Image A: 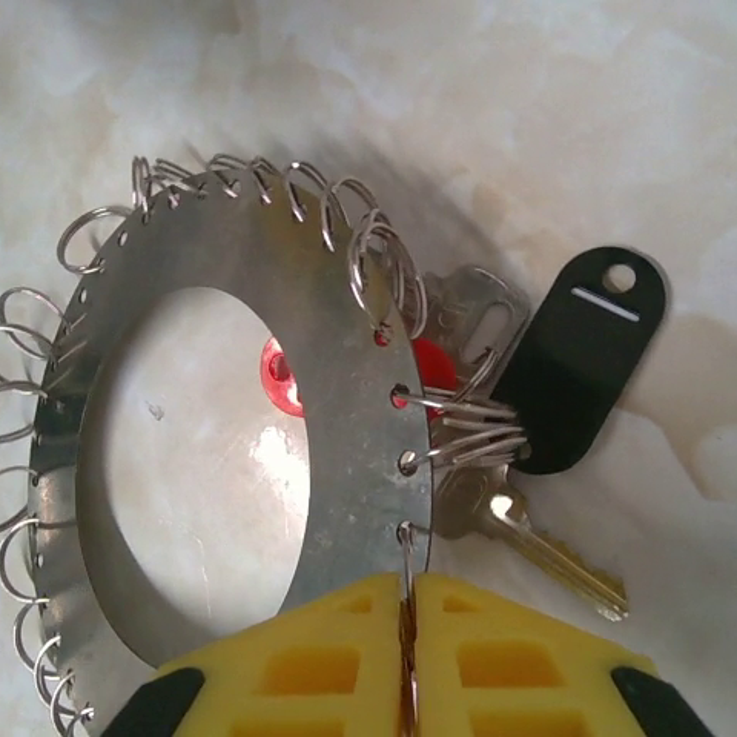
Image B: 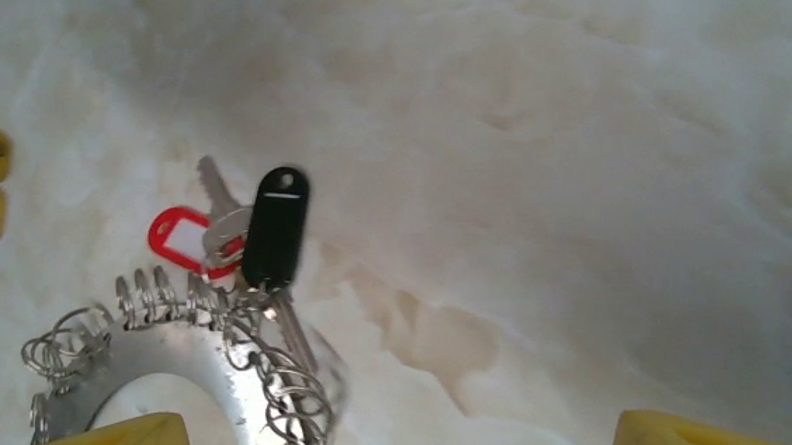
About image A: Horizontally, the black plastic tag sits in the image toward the right.
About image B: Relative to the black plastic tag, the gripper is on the right.
